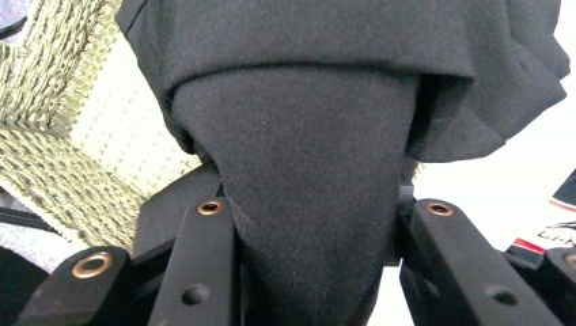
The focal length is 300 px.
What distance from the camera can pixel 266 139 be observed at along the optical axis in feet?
0.222

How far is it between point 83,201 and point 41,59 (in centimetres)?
16.8

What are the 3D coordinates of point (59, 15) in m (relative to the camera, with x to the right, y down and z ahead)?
(-0.241, -0.155, 0.307)

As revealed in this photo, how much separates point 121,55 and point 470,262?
1.306 ft

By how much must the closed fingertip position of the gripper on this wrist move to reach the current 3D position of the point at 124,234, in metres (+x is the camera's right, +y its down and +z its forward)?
(-0.157, 0.062, 0.151)

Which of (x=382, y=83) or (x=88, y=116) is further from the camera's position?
(x=88, y=116)

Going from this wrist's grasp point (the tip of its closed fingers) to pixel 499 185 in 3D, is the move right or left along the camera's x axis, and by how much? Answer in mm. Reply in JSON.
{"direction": "right", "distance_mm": 189}

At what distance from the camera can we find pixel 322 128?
0.067 meters

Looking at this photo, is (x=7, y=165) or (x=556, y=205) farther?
(x=556, y=205)

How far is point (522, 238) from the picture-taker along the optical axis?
0.317 metres

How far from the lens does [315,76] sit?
0.066 m

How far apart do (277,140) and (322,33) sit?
0.025 metres

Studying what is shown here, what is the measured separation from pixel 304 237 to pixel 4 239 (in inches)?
19.81

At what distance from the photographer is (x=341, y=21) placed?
6.4cm

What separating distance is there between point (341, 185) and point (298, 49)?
32 millimetres

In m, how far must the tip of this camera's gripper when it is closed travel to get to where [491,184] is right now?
0.247

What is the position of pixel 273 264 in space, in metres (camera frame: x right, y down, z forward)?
(-0.003, 0.024, 0.069)

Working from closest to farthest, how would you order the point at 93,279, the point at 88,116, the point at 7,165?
the point at 93,279 → the point at 7,165 → the point at 88,116

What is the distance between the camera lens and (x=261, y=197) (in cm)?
7.0

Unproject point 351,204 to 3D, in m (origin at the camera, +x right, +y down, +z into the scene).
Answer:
(0.015, 0.010, 0.069)

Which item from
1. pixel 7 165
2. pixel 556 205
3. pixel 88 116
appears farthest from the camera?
pixel 88 116

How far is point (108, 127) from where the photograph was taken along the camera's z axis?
0.353 meters

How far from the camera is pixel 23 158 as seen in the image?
0.918 ft

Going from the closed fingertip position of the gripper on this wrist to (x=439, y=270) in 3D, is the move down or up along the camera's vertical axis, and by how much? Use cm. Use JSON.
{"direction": "down", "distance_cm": 2.0}

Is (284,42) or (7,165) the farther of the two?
(7,165)

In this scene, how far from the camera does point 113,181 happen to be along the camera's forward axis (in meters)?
0.339

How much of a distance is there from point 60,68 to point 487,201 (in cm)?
47.7
